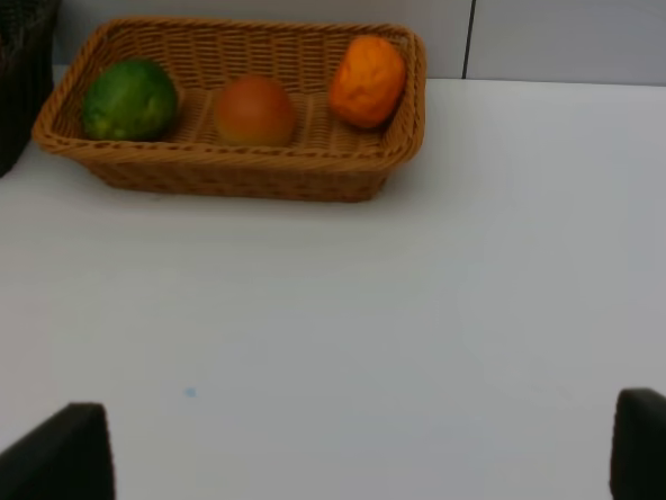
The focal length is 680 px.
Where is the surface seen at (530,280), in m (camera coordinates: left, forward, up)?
(-0.144, 0.495, -0.023)

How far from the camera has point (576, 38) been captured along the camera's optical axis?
64.5cm

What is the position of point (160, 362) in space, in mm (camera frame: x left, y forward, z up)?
(115, 453, -75)

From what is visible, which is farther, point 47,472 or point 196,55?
point 196,55

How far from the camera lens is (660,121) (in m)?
0.631

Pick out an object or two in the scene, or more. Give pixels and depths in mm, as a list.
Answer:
- tan basket [240,175]: 527 mm

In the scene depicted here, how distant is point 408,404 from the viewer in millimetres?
425

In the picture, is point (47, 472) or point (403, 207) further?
point (403, 207)

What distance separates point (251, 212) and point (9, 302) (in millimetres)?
190

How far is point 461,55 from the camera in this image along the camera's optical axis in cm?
66.9

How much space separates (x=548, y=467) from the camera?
0.394 m

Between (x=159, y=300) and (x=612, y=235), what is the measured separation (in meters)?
0.346

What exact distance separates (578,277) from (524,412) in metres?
0.127

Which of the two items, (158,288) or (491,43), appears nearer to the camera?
(158,288)

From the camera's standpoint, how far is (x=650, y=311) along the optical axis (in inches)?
18.61

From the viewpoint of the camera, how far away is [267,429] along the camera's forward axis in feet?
1.362

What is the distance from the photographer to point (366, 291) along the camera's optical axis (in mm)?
492

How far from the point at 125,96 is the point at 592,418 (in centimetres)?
42.0
